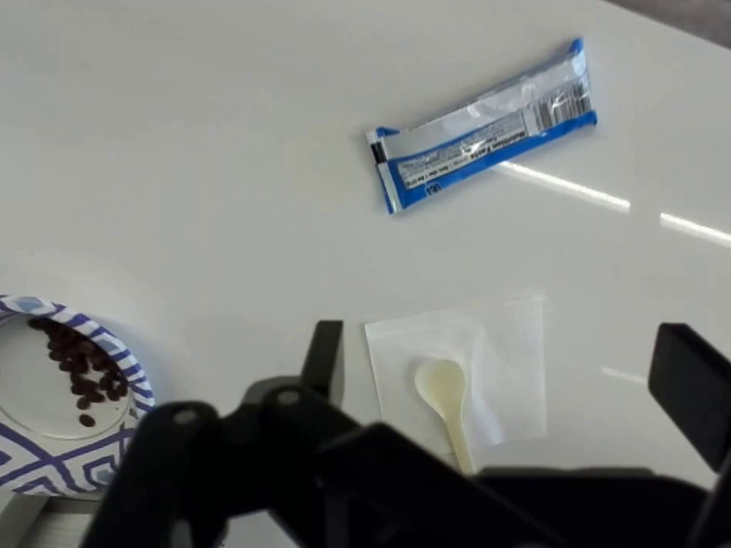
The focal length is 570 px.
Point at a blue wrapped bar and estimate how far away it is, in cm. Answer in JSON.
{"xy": [486, 129], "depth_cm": 32.9}
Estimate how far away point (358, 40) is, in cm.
32.0
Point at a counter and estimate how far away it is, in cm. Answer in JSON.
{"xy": [213, 155], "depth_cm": 34.2}
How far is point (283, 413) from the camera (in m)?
0.109
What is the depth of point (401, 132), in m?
0.331
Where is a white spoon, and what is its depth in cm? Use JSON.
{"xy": [442, 386], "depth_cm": 41.4}
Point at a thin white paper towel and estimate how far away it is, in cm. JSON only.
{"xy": [512, 351], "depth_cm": 40.5}
